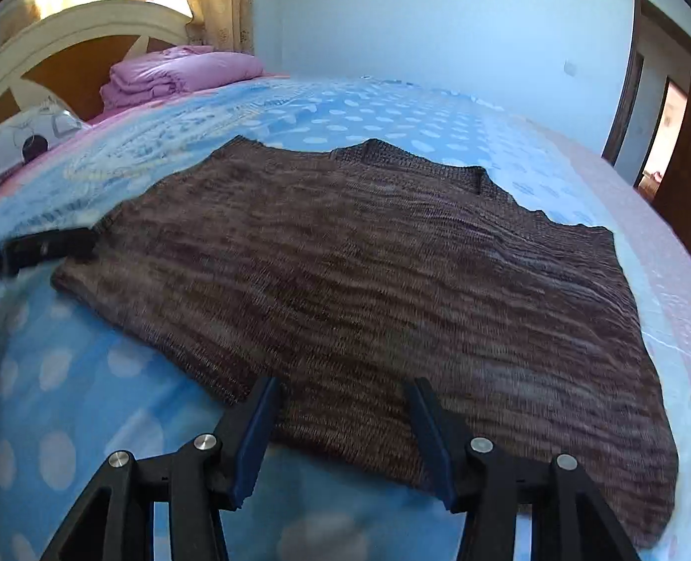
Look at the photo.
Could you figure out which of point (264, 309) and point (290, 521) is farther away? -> point (264, 309)
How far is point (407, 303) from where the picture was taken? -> 14.6 centimetres
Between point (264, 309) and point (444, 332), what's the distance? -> 8.5 centimetres
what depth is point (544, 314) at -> 15.2 centimetres
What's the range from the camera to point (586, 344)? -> 13.7 centimetres
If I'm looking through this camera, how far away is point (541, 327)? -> 14.5 centimetres
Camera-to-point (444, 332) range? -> 13.8 centimetres
